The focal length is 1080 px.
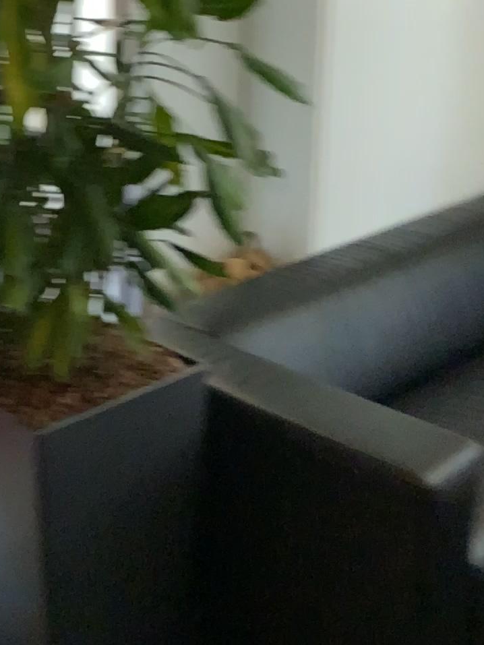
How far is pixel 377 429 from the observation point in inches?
79.3

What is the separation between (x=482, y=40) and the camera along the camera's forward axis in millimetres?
3221

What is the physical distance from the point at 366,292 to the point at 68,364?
3.27 ft

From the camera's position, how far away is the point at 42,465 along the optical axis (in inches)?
71.7

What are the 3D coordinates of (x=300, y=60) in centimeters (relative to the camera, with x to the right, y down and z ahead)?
(15, -67, 272)

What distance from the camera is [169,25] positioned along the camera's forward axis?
162cm

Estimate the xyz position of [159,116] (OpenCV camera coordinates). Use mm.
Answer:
(-124, -310, 1604)

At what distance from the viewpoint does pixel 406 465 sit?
191 centimetres

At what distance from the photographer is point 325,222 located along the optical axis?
2901 mm

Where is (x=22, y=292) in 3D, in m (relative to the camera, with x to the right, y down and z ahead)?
(-0.35, -0.05, 1.72)

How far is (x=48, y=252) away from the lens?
1668 mm

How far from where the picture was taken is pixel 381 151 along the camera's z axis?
2.98 meters

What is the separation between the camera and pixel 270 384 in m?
2.14
